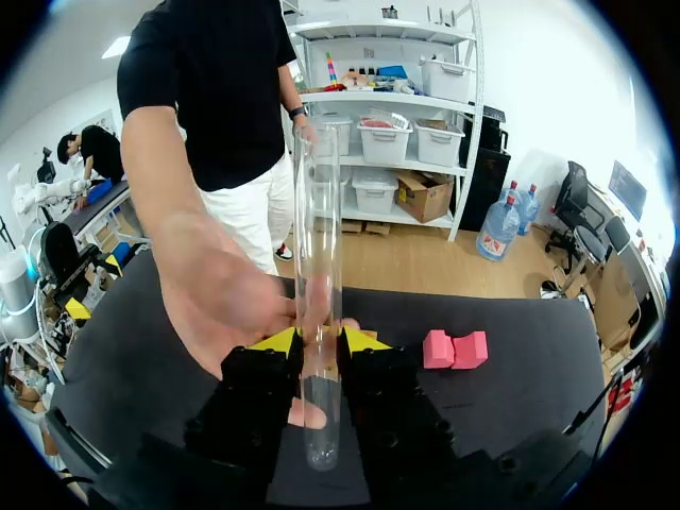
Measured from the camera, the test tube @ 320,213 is 9.6 cm away.
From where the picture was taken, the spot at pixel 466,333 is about 27.5 cm away.
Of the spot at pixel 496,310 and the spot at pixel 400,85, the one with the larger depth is the spot at pixel 400,85.
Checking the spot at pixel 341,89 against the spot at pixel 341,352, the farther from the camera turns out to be the spot at pixel 341,89.
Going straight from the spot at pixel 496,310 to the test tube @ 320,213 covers 37.2 cm.
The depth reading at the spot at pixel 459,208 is 134.7 cm.
